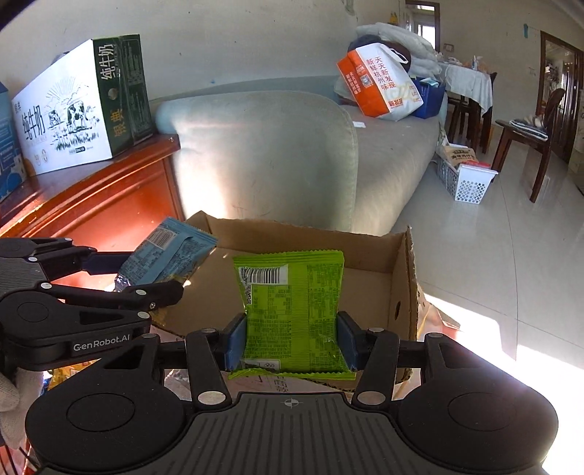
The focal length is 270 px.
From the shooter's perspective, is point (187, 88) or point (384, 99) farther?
point (384, 99)

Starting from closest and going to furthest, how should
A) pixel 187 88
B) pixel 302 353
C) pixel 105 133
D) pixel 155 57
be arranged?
pixel 302 353 → pixel 105 133 → pixel 155 57 → pixel 187 88

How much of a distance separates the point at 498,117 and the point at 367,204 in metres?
3.895

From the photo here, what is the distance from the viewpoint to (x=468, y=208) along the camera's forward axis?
114.0 cm

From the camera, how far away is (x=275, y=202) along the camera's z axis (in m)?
0.361

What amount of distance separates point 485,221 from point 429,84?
2.330 ft

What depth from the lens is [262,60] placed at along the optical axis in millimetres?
943

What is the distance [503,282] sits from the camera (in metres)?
0.748

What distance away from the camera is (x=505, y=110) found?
2539 millimetres

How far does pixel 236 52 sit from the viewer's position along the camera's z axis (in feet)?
2.702

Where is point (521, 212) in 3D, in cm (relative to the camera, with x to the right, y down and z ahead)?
(128.7, -22.9, 112.0)

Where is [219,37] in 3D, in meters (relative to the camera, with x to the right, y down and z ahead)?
(-0.265, -0.783, 0.733)

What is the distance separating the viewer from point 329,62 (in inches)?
52.41

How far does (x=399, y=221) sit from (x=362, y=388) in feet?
3.629

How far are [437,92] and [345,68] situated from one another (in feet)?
1.808

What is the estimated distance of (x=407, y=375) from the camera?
0.157 metres

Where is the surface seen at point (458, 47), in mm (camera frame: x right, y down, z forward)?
(2481, -3067, 2590)

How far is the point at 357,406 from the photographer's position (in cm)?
5.4

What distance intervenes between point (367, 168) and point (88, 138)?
54.6cm

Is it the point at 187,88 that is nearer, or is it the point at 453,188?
the point at 187,88

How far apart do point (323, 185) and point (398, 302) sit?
0.157m

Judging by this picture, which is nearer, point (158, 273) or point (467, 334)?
point (158, 273)

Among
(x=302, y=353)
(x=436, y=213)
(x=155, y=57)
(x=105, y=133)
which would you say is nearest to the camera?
(x=302, y=353)
